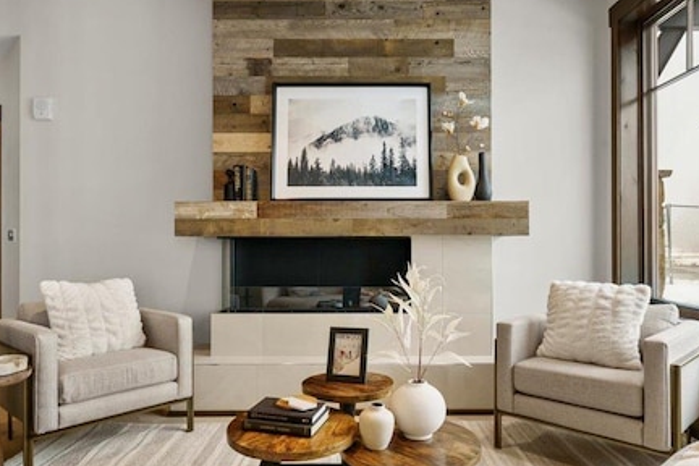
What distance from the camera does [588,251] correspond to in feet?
13.0

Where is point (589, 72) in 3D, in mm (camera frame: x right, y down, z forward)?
(1740, -1164, 3969)

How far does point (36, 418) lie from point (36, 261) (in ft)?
5.80

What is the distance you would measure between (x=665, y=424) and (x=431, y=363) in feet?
3.97

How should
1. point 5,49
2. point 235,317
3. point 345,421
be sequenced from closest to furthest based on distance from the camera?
point 345,421, point 235,317, point 5,49

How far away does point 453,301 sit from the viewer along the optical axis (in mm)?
3482

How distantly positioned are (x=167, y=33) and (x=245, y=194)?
1392mm

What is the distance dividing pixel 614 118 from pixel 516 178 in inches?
29.9

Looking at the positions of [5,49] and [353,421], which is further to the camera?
[5,49]

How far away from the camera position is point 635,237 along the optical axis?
376 centimetres

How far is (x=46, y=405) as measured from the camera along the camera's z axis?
2514 millimetres

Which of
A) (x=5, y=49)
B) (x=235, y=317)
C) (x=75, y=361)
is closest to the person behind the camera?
(x=75, y=361)

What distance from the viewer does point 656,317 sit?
284 centimetres

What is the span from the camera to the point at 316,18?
12.1 feet

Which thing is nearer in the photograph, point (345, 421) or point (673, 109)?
point (345, 421)

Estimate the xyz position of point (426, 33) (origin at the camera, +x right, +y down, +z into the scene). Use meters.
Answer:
(0.52, -1.35, 3.70)

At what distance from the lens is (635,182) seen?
3.78m

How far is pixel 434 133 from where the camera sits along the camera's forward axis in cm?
370

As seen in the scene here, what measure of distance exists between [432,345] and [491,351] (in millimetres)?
381

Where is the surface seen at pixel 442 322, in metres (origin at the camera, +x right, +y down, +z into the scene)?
(0.59, 0.57, 3.43)

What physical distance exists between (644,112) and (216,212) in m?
2.96

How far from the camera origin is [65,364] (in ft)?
9.01

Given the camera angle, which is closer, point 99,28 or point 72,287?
point 72,287
